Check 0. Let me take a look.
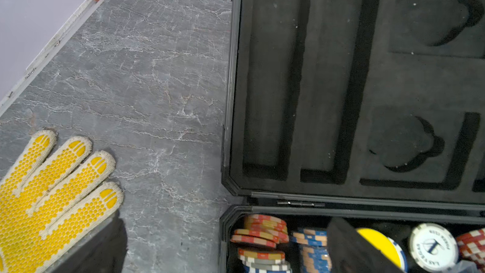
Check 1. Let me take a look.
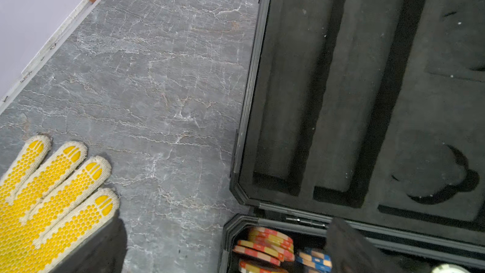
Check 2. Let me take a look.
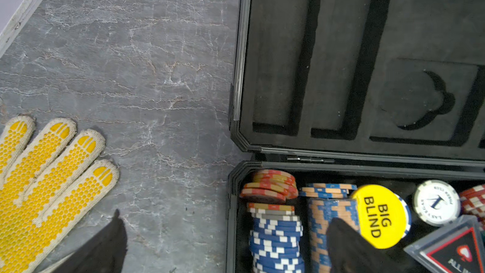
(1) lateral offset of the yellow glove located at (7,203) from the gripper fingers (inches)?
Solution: 8.0 inches left.
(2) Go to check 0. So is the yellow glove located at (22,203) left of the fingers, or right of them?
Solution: Left.
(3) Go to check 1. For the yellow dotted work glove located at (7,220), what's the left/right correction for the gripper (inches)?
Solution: 8.4 inches left.
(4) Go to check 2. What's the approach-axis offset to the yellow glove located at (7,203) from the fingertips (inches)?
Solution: 3.0 inches.
